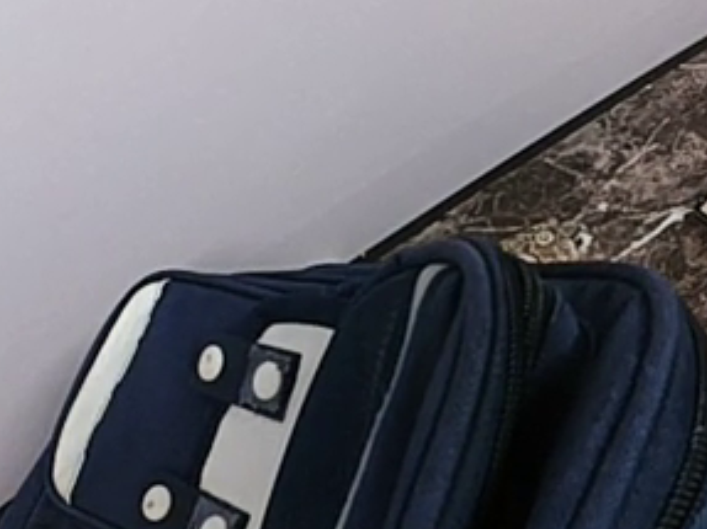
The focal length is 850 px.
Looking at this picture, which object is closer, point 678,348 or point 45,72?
point 678,348

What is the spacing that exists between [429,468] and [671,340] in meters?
0.037

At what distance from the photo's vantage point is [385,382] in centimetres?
13.3

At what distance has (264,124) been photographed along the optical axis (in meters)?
0.540

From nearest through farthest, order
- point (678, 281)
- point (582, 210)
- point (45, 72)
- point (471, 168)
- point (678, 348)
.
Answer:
point (678, 348) → point (45, 72) → point (678, 281) → point (582, 210) → point (471, 168)

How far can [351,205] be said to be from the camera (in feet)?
1.993

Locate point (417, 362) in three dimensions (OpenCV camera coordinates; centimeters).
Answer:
(1.0, 1.5, 12.7)

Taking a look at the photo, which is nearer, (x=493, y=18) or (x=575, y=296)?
(x=575, y=296)

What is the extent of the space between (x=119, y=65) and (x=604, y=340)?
16.42 inches

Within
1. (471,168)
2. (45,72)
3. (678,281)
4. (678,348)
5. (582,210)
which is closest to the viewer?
(678,348)

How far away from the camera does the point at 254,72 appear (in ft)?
1.705

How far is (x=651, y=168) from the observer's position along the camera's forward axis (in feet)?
1.957

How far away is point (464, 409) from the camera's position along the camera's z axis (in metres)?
0.113

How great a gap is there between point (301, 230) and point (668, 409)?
496 mm

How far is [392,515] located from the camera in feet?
0.372

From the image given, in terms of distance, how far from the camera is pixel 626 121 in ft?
2.135

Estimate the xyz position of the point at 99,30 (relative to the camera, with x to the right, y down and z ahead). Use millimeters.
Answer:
(-146, -131, 455)

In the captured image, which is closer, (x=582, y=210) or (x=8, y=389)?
(x=8, y=389)

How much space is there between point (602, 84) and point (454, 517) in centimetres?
65.5

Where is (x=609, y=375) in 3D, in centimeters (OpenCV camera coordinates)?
(3.4, 1.5, 10.7)

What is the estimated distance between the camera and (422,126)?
612 mm

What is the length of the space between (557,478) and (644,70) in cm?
70.2

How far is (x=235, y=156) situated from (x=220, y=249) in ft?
0.213
